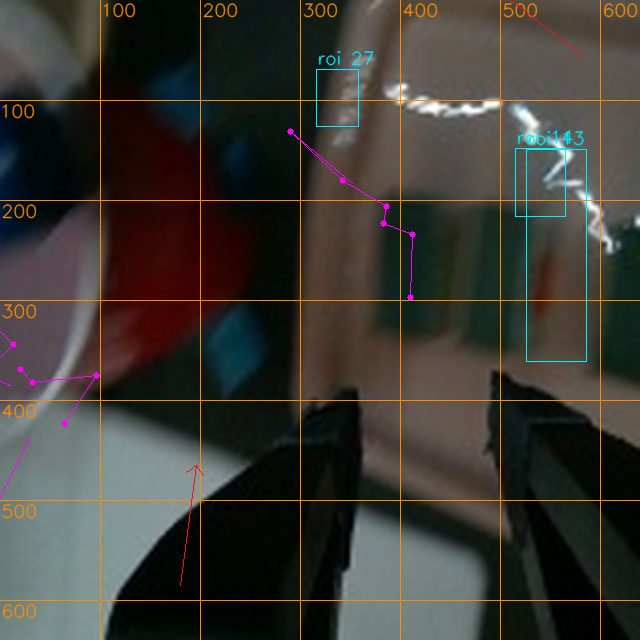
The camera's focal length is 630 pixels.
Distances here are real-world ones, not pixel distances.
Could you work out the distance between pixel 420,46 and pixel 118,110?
4.4 inches
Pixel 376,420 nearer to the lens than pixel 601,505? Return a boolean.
false
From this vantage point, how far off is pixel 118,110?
8.4 inches
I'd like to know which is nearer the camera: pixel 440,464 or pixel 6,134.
pixel 6,134
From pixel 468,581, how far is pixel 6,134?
7.5 inches
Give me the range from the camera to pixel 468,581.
9.5 inches
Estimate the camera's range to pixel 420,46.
9.5 inches
